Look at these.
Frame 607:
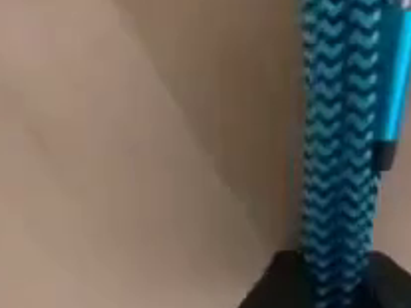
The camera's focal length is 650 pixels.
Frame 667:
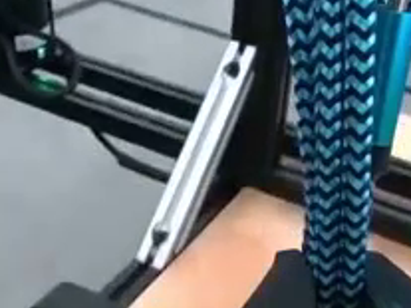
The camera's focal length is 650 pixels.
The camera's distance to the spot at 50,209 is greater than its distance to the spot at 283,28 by 1.33 metres.
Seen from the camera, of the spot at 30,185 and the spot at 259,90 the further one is the spot at 30,185.
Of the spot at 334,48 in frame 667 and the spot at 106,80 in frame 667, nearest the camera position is the spot at 334,48 in frame 667.
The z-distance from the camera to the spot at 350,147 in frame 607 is 0.09 metres.
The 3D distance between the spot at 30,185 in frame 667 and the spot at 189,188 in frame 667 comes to 1.49 metres.
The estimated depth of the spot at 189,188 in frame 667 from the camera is 0.40 metres.
